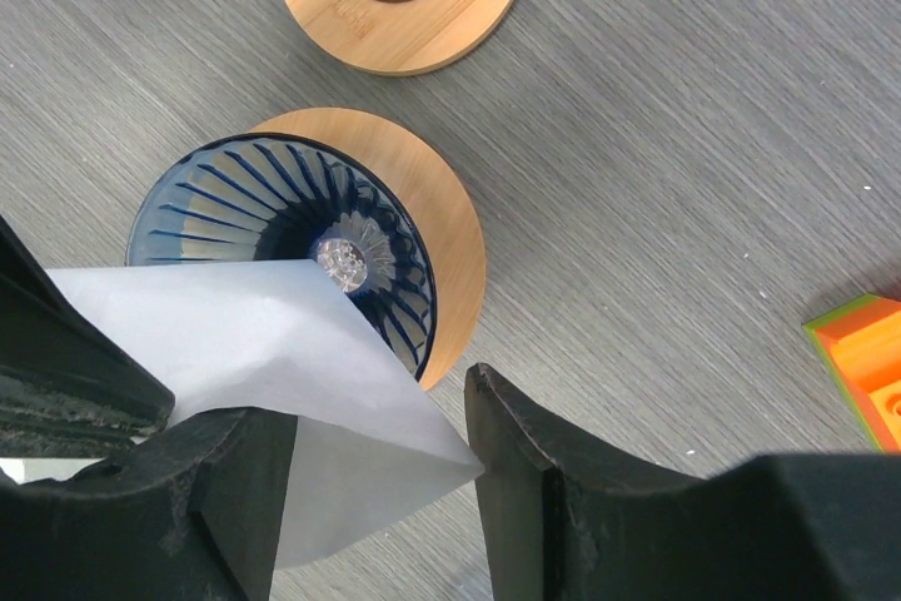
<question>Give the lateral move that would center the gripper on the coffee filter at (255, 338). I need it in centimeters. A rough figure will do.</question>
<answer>Probably 3 cm left.</answer>
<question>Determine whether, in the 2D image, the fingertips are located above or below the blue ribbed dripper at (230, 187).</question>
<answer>The fingertips appear below the blue ribbed dripper at (230, 187) in the 2D image.</answer>
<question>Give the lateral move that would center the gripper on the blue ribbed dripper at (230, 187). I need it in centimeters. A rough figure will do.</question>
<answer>Probably 5 cm left.</answer>
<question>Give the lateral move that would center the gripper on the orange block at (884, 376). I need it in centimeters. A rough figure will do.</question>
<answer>Probably 23 cm right.</answer>
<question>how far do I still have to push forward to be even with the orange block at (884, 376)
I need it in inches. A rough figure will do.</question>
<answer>Roughly 2 in ahead of the tips.</answer>
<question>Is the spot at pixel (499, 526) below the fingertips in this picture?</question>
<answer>Yes.</answer>
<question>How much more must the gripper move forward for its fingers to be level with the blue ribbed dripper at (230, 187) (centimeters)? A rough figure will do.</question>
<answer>Roughly 5 cm.</answer>
